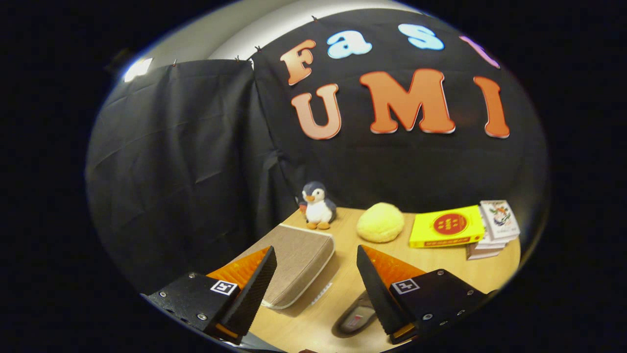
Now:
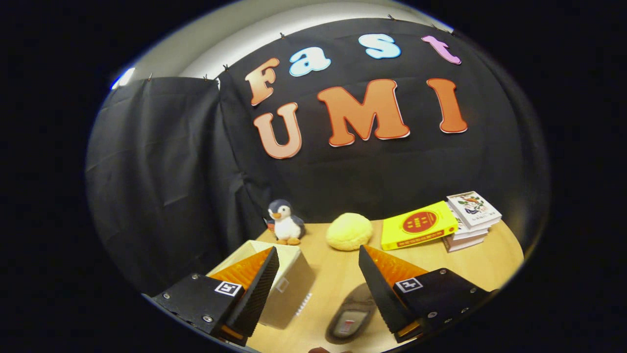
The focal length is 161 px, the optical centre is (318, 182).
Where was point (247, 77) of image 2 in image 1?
[282, 57]
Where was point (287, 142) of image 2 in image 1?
[326, 123]
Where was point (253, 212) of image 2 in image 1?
[285, 189]
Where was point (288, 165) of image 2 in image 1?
[325, 146]
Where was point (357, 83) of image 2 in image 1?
[403, 69]
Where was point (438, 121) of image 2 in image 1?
[484, 122]
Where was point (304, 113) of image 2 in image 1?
[345, 95]
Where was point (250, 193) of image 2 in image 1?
[284, 170]
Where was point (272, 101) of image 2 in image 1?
[311, 81]
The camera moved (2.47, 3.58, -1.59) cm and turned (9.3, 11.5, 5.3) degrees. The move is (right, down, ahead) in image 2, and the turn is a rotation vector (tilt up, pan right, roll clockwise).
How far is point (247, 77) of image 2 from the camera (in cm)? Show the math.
Match in image 1: (282, 57)
Lens distortion: too large to triangulate
Estimated depth ≈ 76.4 cm
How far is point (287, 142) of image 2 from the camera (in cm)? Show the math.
Match in image 1: (326, 123)
Lens distortion: too large to triangulate
Estimated depth ≈ 83.3 cm
